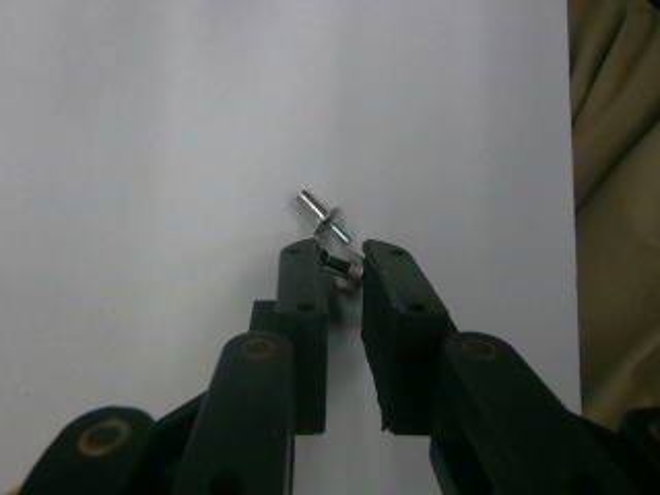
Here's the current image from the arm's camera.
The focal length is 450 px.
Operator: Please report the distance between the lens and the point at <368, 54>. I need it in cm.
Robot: Its depth is about 12.1 cm.
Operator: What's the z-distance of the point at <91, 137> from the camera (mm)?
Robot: It's 111 mm away.
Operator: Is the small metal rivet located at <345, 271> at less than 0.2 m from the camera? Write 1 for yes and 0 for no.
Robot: 1
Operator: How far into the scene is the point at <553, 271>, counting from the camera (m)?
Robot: I'd say 0.120 m.
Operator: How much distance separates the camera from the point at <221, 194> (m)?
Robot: 0.113 m or so.
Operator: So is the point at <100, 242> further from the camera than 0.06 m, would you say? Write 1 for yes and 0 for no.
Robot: 1
